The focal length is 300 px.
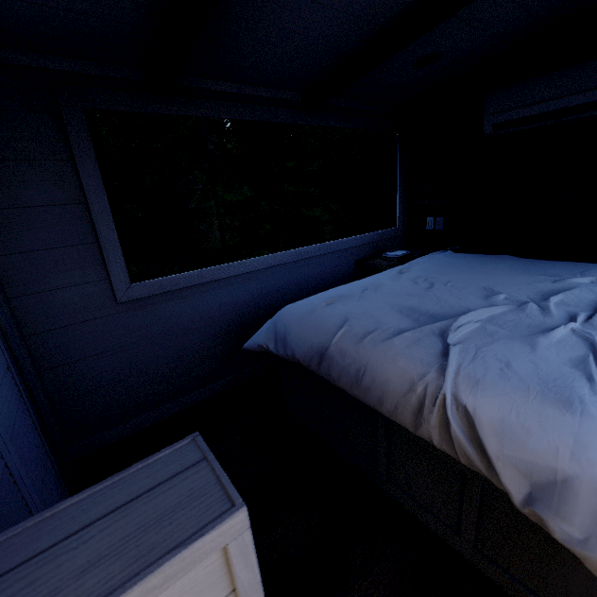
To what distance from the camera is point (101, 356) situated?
74.3 inches

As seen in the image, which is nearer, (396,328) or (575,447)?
(575,447)

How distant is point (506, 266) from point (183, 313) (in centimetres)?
236

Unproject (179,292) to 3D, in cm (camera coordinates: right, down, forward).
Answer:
(-82, -4, 210)

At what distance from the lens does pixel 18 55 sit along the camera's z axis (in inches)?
55.7

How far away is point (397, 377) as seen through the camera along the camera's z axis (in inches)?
46.5

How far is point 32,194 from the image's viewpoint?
1550 mm

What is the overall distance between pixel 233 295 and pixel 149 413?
40.0 inches

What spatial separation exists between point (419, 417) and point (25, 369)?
69.3 inches

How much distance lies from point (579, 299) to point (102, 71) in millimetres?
2738

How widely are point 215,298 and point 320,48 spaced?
174 centimetres

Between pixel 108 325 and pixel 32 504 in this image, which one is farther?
pixel 108 325

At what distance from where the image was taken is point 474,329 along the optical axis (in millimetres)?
1323

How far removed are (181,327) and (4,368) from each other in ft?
3.31

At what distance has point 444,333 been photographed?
1294 millimetres

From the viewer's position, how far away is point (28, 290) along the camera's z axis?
5.30 feet

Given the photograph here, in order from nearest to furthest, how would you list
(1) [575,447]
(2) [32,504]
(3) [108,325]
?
(1) [575,447], (2) [32,504], (3) [108,325]

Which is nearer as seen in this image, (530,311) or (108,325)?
(530,311)

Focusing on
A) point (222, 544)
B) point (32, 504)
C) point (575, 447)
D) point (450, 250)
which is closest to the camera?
point (222, 544)

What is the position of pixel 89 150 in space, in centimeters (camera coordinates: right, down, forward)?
(-114, -80, 164)

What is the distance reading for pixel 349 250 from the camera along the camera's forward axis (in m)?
3.03

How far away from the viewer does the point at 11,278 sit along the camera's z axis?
157 cm

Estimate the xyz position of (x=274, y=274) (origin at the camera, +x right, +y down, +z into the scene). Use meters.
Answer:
(-0.20, -0.20, 2.55)
